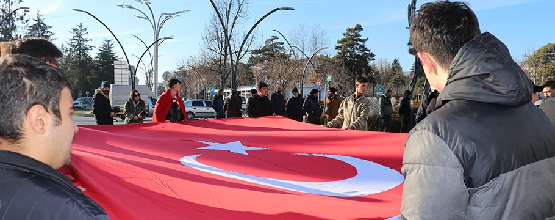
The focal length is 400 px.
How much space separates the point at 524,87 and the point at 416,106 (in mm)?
24668

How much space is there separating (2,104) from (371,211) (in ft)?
8.12

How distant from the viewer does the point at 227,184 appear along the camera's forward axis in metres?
3.54

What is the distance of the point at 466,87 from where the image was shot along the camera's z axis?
1416 millimetres

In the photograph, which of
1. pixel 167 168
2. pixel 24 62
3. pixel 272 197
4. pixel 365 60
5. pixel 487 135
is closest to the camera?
pixel 24 62

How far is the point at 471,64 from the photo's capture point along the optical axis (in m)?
1.41

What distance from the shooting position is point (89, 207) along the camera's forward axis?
1097 millimetres

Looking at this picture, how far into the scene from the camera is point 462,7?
1.61 m

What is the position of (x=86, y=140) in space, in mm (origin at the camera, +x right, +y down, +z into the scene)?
(-2533, 400, 5281)

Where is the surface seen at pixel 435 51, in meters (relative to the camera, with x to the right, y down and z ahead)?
(0.63, -0.23, 1.59)

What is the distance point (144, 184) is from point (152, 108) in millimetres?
26998

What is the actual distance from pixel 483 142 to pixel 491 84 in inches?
7.9

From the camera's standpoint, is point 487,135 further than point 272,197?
No

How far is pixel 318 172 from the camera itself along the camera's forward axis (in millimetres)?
4426

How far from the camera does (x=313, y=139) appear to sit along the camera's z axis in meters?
6.13

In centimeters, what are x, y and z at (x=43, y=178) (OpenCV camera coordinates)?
(-64, 19, 108)

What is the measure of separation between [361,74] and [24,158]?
247 feet

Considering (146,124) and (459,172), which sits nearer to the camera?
(459,172)

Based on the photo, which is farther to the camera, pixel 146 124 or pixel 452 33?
pixel 146 124

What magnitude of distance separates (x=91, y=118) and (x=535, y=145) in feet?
112

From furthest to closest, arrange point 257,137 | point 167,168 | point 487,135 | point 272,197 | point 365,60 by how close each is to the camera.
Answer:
point 365,60 > point 257,137 > point 167,168 > point 272,197 > point 487,135

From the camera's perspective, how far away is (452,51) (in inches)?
61.7

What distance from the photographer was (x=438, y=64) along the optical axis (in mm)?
1617
